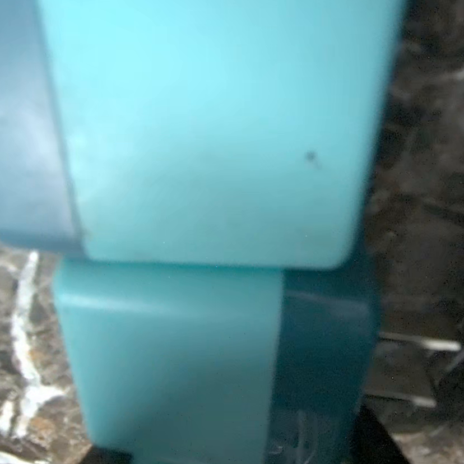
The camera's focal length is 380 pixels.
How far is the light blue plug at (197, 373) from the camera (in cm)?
5.7
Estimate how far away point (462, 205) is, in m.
0.067
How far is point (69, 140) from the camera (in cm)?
3.9
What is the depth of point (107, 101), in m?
0.038
